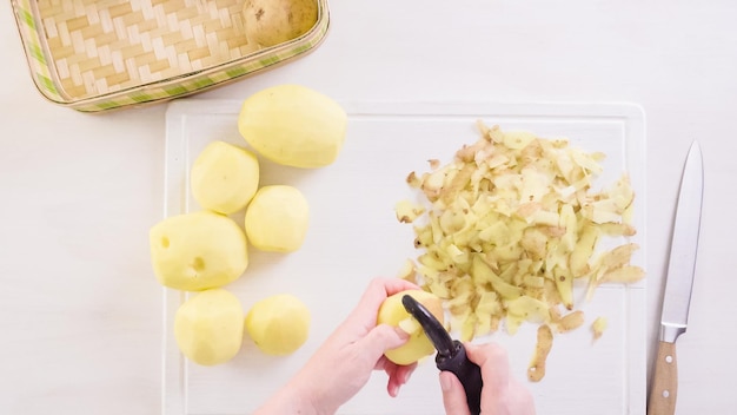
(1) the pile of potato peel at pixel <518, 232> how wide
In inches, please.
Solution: about 8.9 in
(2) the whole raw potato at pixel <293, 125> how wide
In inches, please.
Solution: about 2.9 in
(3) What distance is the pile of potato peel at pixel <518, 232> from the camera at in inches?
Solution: about 36.4 in
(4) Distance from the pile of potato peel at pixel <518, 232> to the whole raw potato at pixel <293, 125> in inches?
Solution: about 9.1 in
